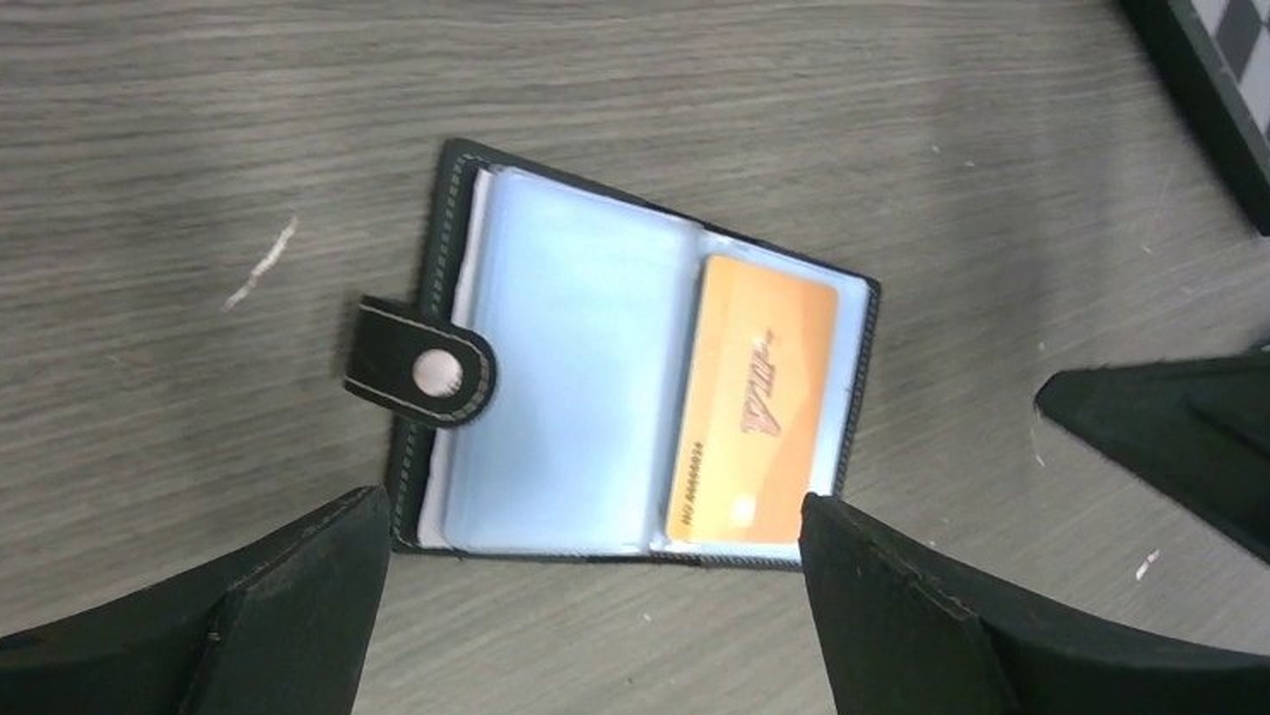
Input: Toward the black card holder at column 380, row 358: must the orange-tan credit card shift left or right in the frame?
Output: left
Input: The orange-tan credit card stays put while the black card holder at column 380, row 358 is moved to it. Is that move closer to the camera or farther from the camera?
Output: farther
